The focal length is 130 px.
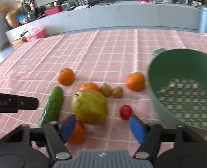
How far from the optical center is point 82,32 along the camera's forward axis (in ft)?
1.97

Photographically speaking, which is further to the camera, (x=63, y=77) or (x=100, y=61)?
(x=100, y=61)

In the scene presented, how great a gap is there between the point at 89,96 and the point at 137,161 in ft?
0.56

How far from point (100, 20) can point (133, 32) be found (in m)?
1.25

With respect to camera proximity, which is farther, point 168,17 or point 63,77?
point 168,17

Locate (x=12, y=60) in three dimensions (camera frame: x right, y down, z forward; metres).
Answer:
(-0.454, -0.119, 0.555)

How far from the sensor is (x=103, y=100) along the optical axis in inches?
8.79

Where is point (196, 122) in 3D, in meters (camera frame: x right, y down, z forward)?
(0.178, 0.073, 0.207)

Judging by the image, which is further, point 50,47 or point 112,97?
point 50,47

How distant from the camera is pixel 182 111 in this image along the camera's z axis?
233mm

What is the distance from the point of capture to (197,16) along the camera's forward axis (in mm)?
1220

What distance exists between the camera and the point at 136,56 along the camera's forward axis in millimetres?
383

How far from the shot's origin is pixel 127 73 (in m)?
0.34

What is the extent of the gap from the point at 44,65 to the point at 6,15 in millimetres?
2228

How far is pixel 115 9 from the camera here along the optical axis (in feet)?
4.83

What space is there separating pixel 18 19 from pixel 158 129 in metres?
2.53

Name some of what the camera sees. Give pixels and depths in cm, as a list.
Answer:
- colander [195,89]: 26.0 cm
- big pear [89,107]: 21.1 cm

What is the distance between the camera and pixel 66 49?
502 millimetres
